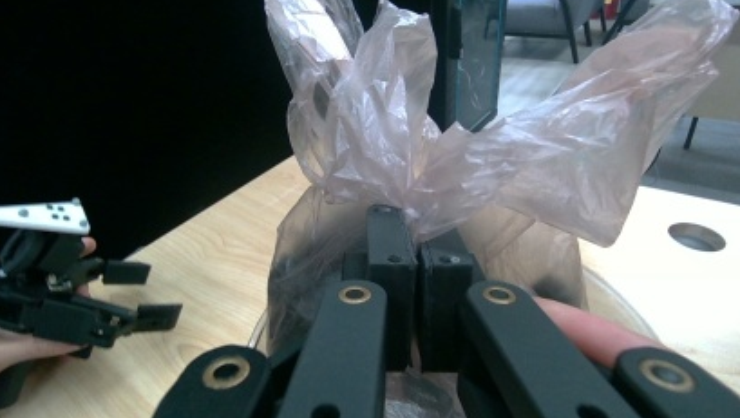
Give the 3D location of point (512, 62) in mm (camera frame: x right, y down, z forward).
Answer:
(1120, -1149, 3062)

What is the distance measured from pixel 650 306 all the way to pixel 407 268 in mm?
374

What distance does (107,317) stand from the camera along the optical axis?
30.5cm

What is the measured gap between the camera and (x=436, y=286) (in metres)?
0.080

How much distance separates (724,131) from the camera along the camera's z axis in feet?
6.022

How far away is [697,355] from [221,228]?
51.1 cm

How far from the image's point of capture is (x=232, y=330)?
38.3 cm

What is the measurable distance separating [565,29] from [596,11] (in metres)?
0.877

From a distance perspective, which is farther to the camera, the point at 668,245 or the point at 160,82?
the point at 160,82

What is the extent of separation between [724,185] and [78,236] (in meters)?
1.989

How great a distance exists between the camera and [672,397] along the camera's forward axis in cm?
5.1

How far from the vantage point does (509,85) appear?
265.9 cm

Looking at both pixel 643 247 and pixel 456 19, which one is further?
pixel 456 19

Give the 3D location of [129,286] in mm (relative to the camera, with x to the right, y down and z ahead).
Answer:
(-275, 89, 446)

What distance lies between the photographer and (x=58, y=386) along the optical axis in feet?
1.134

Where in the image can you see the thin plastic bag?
(494, 145)

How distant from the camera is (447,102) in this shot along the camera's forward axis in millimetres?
1537

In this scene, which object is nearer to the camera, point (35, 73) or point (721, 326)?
point (721, 326)
